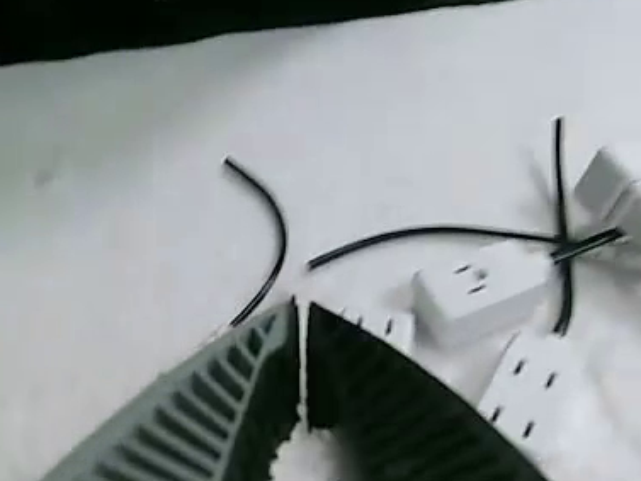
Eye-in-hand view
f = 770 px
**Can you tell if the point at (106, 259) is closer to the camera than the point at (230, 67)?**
yes

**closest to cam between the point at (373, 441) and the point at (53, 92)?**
The point at (373, 441).

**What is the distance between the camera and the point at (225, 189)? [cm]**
Maybe 34.5 cm.

